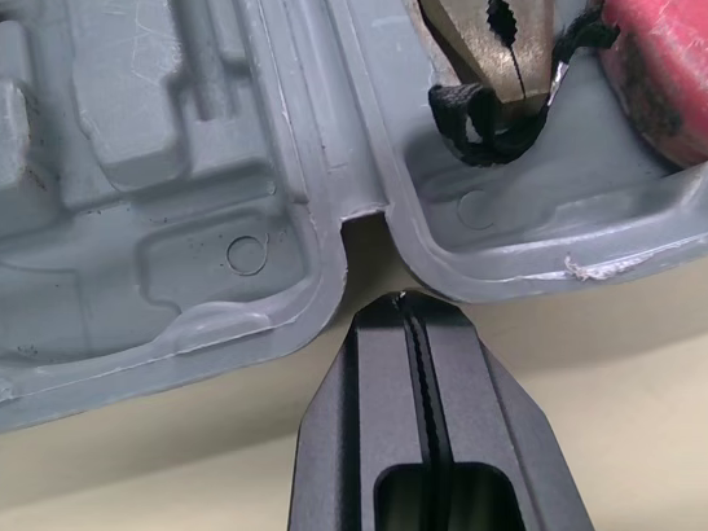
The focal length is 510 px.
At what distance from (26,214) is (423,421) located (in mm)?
80

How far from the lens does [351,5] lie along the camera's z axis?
0.095 meters

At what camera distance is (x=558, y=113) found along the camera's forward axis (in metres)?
0.103

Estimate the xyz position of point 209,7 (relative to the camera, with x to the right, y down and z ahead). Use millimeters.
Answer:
(-29, -51, 99)

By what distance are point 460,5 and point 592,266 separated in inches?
2.12

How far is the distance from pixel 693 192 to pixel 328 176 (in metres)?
0.064

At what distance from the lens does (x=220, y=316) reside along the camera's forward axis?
8.3 centimetres

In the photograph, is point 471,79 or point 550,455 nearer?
point 550,455

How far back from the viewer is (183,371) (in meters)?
0.079

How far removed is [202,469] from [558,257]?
0.075 metres

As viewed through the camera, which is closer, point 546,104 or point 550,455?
point 550,455

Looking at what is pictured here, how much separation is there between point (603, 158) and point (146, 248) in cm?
9.0

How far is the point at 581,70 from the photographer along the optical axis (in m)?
0.104

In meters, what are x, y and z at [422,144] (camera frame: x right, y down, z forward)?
(0.012, -0.022, 0.092)

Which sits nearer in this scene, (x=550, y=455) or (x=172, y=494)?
(x=550, y=455)

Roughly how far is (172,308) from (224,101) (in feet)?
0.134

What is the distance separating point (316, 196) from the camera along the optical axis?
0.086 meters

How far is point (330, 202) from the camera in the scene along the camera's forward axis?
0.086 metres

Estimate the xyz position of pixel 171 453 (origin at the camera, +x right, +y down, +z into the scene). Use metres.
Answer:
(-0.034, 0.035, 0.095)

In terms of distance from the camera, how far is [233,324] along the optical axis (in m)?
0.082

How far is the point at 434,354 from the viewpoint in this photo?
7.7 centimetres
